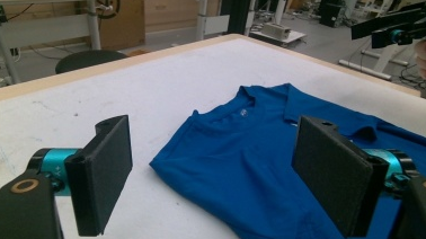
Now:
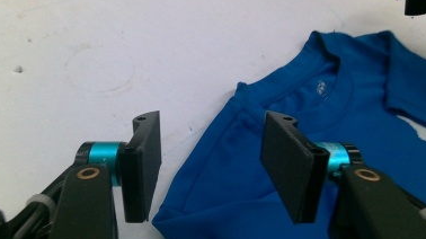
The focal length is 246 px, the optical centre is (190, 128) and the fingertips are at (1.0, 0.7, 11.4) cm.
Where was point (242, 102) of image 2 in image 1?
[194, 118]
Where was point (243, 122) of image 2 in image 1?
[195, 127]
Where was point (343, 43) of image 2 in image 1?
[258, 90]
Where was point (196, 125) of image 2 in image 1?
[171, 132]
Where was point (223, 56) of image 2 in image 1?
[187, 102]
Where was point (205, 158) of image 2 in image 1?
[175, 143]
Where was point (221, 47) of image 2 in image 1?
[186, 98]
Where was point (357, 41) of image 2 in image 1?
[269, 89]
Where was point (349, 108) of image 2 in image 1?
[261, 121]
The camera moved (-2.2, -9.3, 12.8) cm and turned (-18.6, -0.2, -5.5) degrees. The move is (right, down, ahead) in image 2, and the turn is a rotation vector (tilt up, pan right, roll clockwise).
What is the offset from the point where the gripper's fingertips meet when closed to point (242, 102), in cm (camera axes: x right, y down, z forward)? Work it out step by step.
Same point in image 1: (194, 118)
Lens distortion: small
With the camera's turn undone = (194, 118) rotated by (18.6, 0.2, 5.5) degrees = (200, 35)
Shift in y = 35 - 102 = -67 px
Pixels from centre = 35 - 128 = -93 px
Depth = (focal length * move down - pixels from centre * move ahead) / shift = (246 * (-9.3) - (-93) * 12.8) / (-67) = (-2287.8 - (-1190.4)) / (-67) = -1097.4 / (-67) = 16.4 cm
Right of the camera = (x - centre x) * depth / focal length = (242 - 190) * 16.4 / 246 = 3.5 cm
Down from the camera = (y - centre y) * depth / focal length = (102 - 128) * 16.4 / 246 = -1.7 cm
Offset = (right, down, depth) - fingertips = (3.5, -1.7, 16.4) - (1.0, 0.7, 11.4) = (2.5, -2.4, 5.0) cm
Would the fingertips close on that exact spot? no
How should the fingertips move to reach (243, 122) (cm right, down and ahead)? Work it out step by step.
Same point in image 1: (195, 127)
Lens distortion: small
With the camera's turn undone = (195, 127) rotated by (18.6, 0.2, 5.5) degrees = (200, 45)
Shift in y = 45 - 122 = -77 px
Pixels from centre = 45 - 128 = -83 px
Depth = (focal length * move down - pixels from centre * move ahead) / shift = (246 * (-9.3) - (-83) * 12.8) / (-77) = (-2287.8 - (-1062.4)) / (-77) = -1225.4 / (-77) = 15.9 cm
Right of the camera = (x - centre x) * depth / focal length = (243 - 190) * 15.9 / 246 = 3.4 cm
Down from the camera = (y - centre y) * depth / focal length = (122 - 128) * 15.9 / 246 = -0.4 cm
Offset = (right, down, depth) - fingertips = (3.4, -0.4, 15.9) - (1.0, 0.7, 11.4) = (2.4, -1.1, 4.5) cm
Would the fingertips close on that exact spot? no
